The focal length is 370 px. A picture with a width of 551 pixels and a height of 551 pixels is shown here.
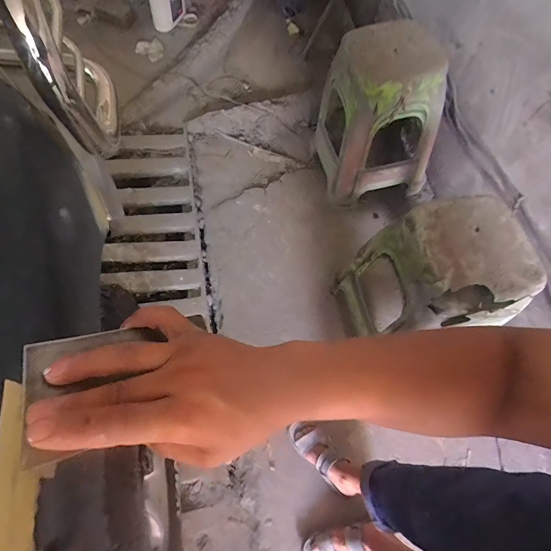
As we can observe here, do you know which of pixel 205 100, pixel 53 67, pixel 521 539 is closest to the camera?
pixel 53 67

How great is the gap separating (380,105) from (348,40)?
0.336 m

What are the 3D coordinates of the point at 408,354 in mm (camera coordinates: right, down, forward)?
(107, 64, 294)

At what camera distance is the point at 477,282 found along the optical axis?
2.678 ft

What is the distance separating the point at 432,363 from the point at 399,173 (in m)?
1.201

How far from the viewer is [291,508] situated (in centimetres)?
102.4

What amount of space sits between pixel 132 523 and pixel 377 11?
7.143ft

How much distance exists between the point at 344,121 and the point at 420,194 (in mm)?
463

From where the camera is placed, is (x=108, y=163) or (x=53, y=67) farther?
(x=108, y=163)

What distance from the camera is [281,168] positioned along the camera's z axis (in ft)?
5.155

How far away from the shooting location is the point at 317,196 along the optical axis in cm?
145.5

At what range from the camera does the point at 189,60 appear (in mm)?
1750

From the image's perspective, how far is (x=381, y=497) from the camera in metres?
0.788

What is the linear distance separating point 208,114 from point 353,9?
1096 mm

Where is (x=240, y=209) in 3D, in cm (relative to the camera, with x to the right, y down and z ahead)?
(-13.8, -25.6, 143.0)

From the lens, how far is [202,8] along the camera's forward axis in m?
2.103

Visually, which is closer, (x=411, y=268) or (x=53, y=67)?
(x=53, y=67)

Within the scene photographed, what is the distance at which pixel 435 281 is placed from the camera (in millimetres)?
813

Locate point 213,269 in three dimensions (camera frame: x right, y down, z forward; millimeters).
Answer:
(-224, -20, 1310)

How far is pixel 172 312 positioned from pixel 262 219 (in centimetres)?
117.5

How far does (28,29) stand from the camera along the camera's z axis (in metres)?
0.329

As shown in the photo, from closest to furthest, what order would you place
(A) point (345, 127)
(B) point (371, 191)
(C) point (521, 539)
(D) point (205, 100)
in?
(C) point (521, 539) < (A) point (345, 127) < (B) point (371, 191) < (D) point (205, 100)
